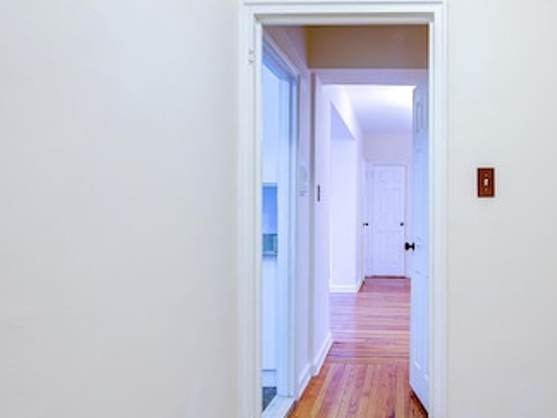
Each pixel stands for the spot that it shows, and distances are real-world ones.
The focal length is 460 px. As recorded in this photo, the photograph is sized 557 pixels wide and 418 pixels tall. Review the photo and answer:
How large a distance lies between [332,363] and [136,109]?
2859 mm

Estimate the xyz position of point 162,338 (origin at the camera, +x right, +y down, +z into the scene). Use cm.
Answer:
(-30, 36, 137)

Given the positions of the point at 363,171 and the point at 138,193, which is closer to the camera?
the point at 138,193

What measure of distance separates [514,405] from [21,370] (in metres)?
1.68

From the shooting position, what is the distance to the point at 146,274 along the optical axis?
130cm

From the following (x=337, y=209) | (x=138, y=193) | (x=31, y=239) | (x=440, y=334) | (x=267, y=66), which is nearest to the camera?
(x=31, y=239)

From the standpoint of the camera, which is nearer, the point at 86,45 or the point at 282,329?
the point at 86,45

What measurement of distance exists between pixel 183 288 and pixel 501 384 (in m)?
1.29

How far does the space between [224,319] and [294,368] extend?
130 centimetres

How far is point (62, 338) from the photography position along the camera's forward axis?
1011mm

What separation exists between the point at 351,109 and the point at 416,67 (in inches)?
122

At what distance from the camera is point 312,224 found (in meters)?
3.26

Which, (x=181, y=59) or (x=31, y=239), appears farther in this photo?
(x=181, y=59)

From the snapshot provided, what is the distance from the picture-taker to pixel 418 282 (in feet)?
8.88

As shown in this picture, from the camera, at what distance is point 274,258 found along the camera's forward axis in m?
3.21

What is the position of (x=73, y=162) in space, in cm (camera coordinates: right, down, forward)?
(-39, -9, 104)

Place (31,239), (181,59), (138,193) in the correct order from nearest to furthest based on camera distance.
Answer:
(31,239) → (138,193) → (181,59)

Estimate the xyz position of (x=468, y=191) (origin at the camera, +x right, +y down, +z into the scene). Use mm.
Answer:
(773, -70, 1757)

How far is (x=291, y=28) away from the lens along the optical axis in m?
2.71

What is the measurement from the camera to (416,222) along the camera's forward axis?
110 inches

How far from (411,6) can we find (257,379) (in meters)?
1.66

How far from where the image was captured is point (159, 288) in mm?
1352

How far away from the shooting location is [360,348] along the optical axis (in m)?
3.96
